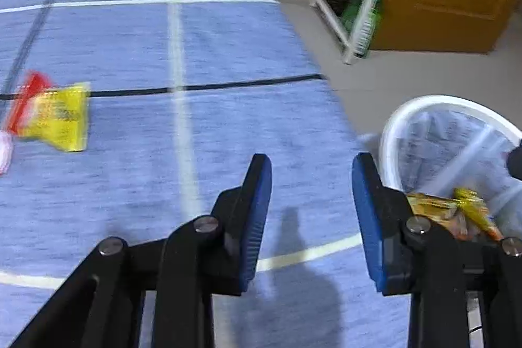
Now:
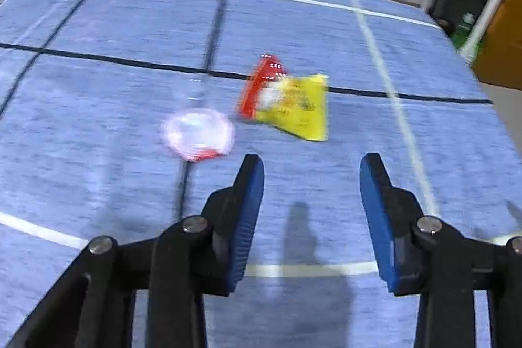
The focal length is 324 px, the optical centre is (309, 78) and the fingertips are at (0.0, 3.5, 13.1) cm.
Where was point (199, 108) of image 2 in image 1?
out of view
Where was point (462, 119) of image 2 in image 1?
[269, 104]
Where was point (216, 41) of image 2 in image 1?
[21, 63]
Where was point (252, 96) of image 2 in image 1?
[19, 114]
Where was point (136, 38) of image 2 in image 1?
out of view
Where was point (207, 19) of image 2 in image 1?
[19, 43]
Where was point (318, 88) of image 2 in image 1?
[80, 96]
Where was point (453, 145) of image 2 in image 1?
[247, 137]
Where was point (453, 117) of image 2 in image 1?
[256, 103]
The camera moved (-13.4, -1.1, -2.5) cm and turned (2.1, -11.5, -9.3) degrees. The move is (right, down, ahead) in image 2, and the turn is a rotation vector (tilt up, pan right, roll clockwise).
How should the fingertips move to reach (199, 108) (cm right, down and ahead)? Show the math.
In image 1: out of view, so can't triangulate
Estimated depth: about 22.4 cm
Right of the camera: about -8.0 cm
Down from the camera: about 2.1 cm
From the fingertips = (right, down, depth) - fingertips = (-8.0, 2.1, 22.4) - (0.0, 3.5, 13.1) = (-8.0, -1.4, 9.3) cm
Would the fingertips close on that exact spot? no
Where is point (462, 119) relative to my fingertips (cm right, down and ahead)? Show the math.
In image 1: (269, 104)
Lens distortion: too large to triangulate
Estimated depth: about 29.2 cm
Right of the camera: about 15.0 cm
Down from the camera: about 4.0 cm
From the fingertips = (right, down, depth) - fingertips = (15.0, 4.0, 29.2) - (0.0, 3.5, 13.1) = (15.0, 0.5, 16.1) cm
Would the fingertips close on that exact spot? no
